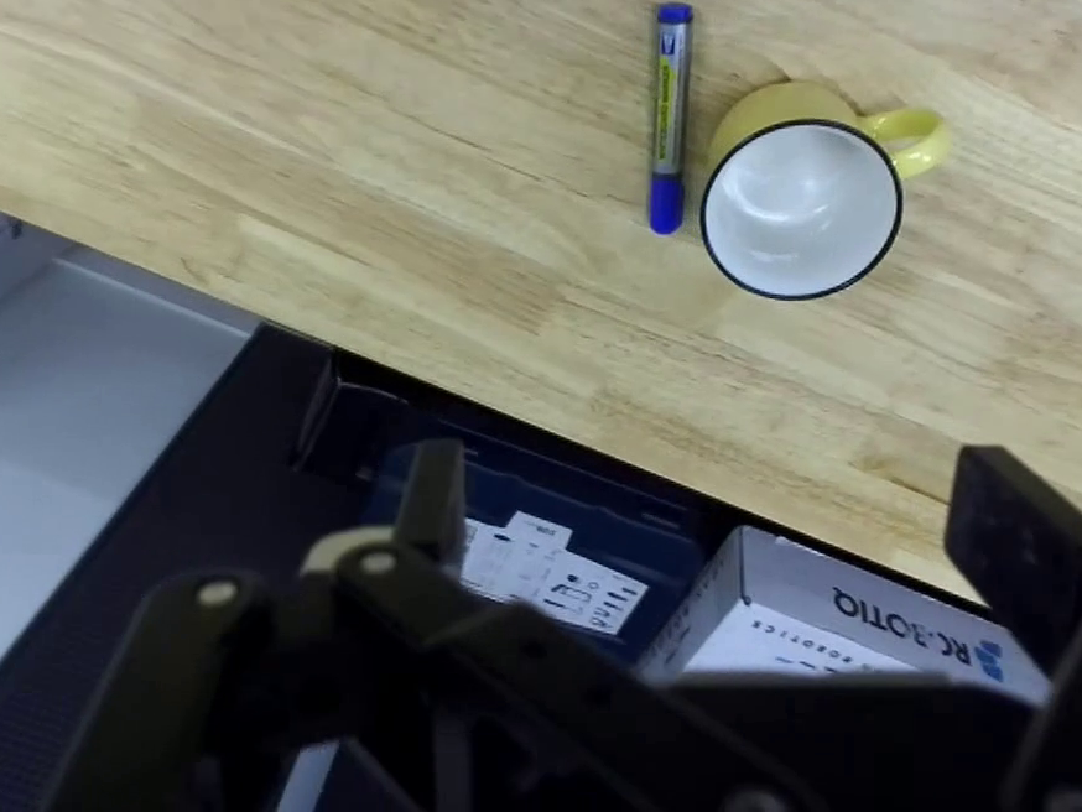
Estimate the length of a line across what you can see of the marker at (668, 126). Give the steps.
True size ≈ 12.7 cm
Opposite edges: (663, 234), (674, 3)
Apparent size = √((674 − 663)² + (234 − 3)²) = 231 px
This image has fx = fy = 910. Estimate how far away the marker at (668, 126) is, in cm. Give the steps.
Depth = focal length × true size ÷ apparent size = 910 × 12.7 ÷ 231 = 50.0 cm
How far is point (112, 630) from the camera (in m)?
0.956
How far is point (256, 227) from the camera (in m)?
0.586
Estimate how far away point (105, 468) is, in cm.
113.3
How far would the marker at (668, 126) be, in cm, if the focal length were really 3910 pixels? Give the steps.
Depth = focal length × true size ÷ apparent size = 3910 × 12.7 ÷ 231 = 215.0 cm
